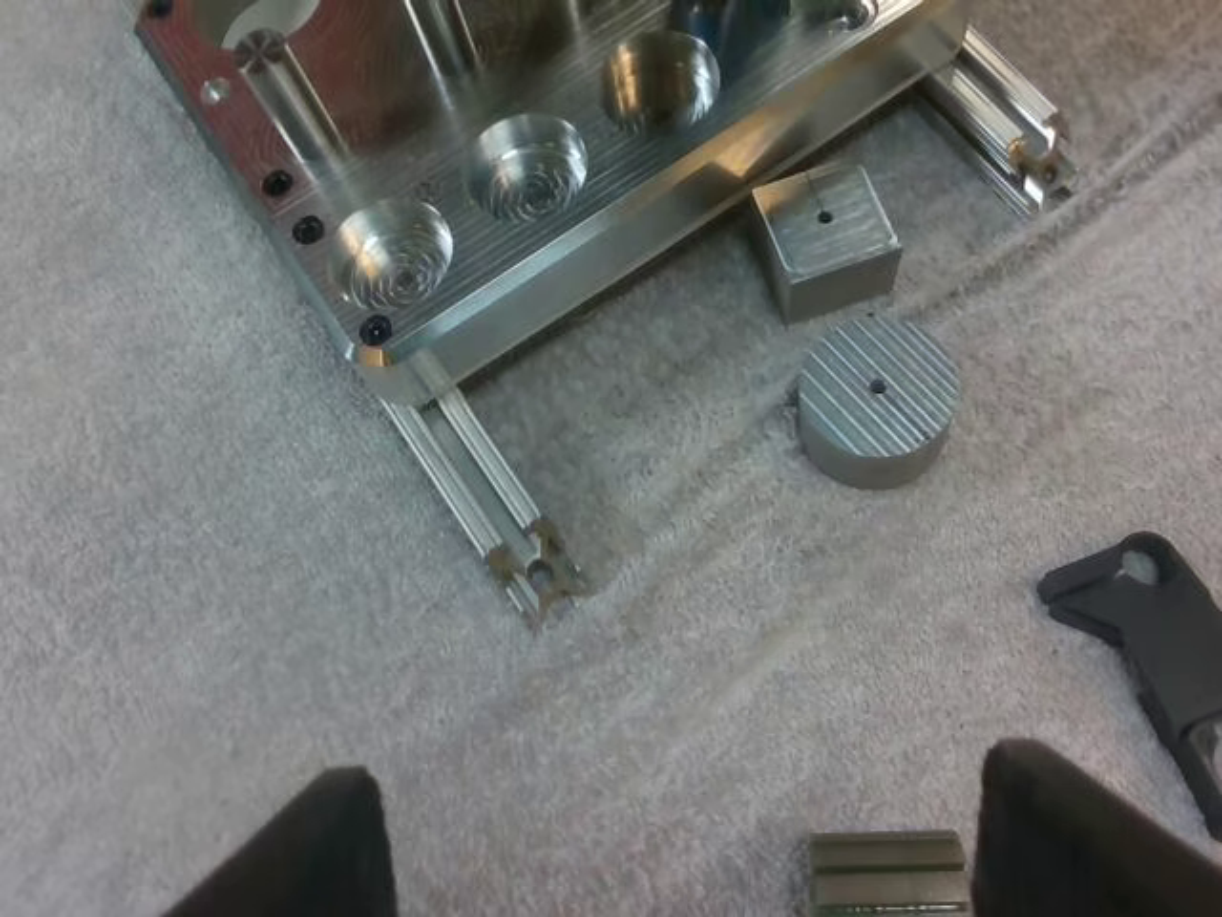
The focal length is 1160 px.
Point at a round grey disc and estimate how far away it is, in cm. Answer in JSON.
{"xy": [881, 383], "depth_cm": 37.0}
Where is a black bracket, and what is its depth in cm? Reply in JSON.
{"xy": [1135, 593], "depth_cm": 35.4}
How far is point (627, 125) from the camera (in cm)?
38.1
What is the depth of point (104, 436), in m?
0.426
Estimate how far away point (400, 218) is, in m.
0.378
